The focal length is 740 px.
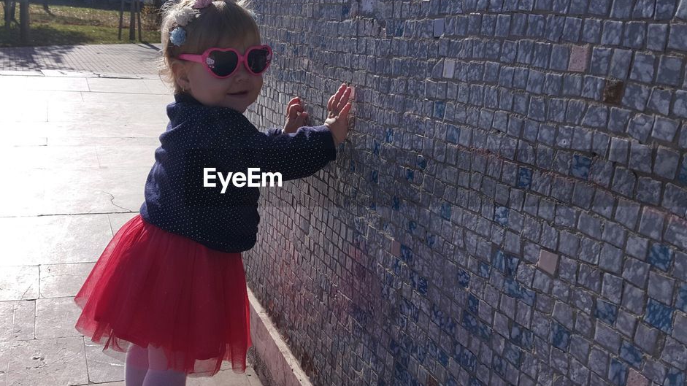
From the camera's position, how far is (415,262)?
236 centimetres

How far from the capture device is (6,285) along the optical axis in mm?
4594

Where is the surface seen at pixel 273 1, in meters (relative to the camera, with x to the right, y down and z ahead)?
(-0.34, -0.93, 3.57)

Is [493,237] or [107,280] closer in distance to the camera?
[493,237]

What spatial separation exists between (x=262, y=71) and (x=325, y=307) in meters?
1.03

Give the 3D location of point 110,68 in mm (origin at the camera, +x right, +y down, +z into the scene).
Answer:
(-5248, -2812, 16488)

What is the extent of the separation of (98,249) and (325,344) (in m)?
2.81

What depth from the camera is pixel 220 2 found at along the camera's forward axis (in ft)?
8.55

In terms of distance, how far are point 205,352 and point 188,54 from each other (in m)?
1.07

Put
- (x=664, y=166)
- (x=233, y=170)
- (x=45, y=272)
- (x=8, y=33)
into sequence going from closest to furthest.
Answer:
(x=664, y=166)
(x=233, y=170)
(x=45, y=272)
(x=8, y=33)

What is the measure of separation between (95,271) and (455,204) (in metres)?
1.62

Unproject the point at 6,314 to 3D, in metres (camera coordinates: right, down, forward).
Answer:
(-1.92, 0.69, 4.20)

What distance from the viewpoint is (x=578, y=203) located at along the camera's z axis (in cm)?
164

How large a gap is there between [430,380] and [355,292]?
59 cm

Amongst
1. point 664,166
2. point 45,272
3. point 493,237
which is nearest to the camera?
point 664,166

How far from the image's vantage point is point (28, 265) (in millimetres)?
4940

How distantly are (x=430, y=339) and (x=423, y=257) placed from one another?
25 centimetres

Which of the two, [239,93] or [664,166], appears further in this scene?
[239,93]

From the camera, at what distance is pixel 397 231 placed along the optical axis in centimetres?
247

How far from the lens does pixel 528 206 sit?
5.89 feet

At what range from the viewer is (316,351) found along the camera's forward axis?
3.20 meters

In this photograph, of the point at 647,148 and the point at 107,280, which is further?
the point at 107,280

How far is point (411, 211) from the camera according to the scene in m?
2.37
